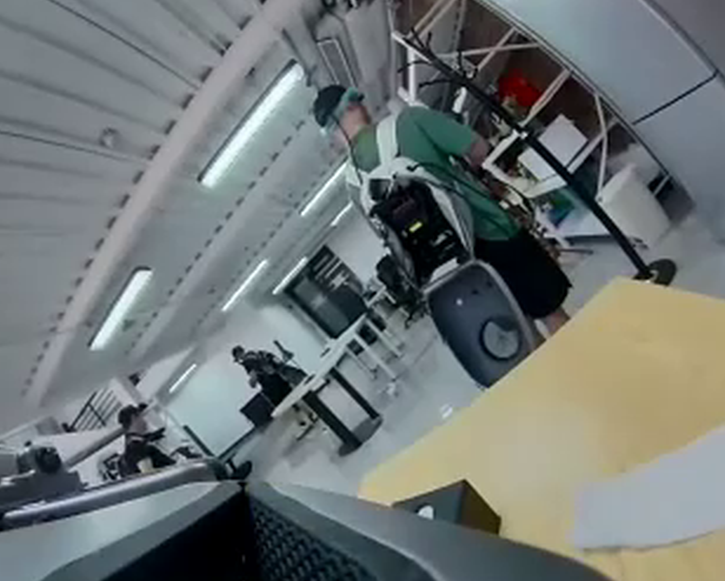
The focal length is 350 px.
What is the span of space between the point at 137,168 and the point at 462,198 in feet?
7.67

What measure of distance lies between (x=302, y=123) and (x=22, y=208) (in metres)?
3.09

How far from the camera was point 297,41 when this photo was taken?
8.776 ft

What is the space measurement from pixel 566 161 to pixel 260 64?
231.1 centimetres

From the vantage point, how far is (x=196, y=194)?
10.275 ft

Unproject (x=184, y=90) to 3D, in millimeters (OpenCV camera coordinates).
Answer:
(-1162, -1450, 2101)

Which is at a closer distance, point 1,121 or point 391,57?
point 1,121

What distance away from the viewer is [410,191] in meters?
1.18

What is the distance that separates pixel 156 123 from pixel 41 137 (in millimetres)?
875

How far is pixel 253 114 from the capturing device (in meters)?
2.40

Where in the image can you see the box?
(457, 506)

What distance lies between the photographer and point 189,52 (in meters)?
1.89

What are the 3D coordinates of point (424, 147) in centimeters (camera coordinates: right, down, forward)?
(22.6, -48.2, 121.0)

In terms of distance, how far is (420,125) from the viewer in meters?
1.22

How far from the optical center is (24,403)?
9.021 feet

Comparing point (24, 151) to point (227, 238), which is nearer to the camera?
point (24, 151)

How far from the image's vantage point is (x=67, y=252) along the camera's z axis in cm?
214.8

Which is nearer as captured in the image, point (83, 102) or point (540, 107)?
point (83, 102)
